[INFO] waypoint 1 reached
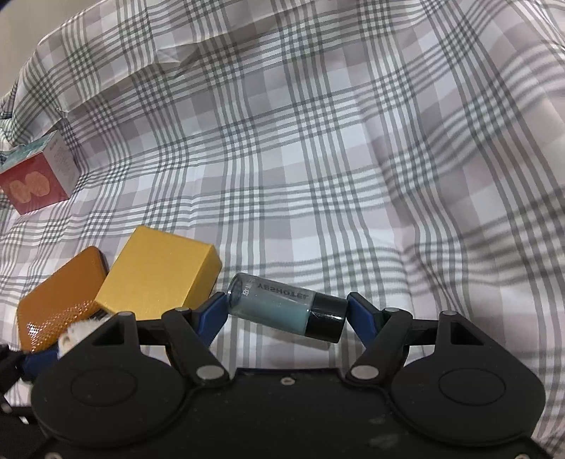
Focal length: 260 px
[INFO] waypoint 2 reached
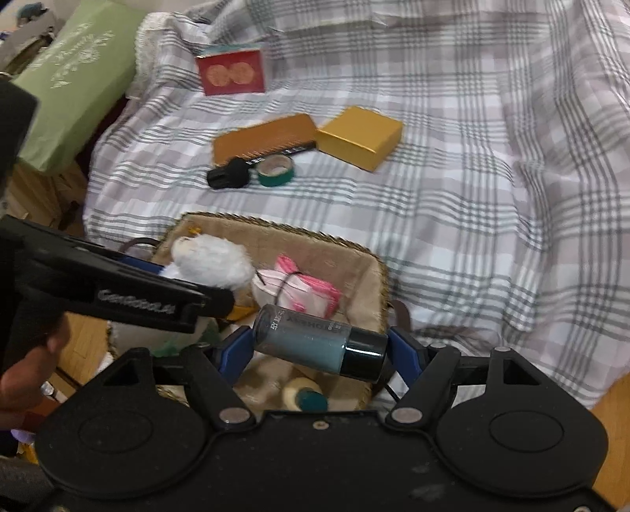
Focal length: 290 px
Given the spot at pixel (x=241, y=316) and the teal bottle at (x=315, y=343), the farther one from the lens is the spot at pixel (x=241, y=316).
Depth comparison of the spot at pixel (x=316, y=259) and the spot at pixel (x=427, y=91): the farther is the spot at pixel (x=427, y=91).
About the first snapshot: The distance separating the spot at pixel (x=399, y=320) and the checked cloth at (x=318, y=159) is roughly 8.9 inches.
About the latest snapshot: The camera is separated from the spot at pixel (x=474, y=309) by 10.0 inches.
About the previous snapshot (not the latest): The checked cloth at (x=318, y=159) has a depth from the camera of 11.1 inches.
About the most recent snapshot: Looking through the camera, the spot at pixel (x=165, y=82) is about 17.9 inches away.
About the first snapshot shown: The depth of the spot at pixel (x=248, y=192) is 10.9 inches.
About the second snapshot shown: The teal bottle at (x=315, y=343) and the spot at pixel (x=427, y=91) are 19.1 inches apart.
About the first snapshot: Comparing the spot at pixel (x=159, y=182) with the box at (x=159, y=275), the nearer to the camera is the box at (x=159, y=275).
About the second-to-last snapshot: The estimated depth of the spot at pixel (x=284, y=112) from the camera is 11.2 inches.
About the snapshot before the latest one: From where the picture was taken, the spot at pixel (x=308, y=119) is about 11.1 inches away.
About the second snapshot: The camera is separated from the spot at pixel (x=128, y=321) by 3.7 inches.
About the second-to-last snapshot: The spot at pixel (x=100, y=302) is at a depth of 6.6 inches.
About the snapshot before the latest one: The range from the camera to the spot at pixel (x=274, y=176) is 11.4 inches.
